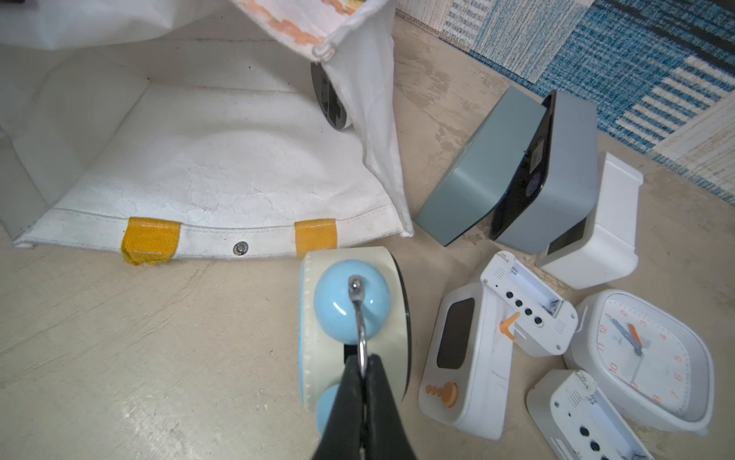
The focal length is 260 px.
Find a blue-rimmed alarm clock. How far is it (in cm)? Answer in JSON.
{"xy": [327, 334], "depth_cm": 11.5}
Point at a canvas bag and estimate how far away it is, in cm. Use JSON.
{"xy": [174, 128], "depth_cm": 28.5}
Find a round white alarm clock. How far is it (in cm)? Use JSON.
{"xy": [647, 358], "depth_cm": 22.5}
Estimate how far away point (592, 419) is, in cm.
20.3
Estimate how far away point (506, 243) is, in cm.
27.5
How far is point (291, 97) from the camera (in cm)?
33.6
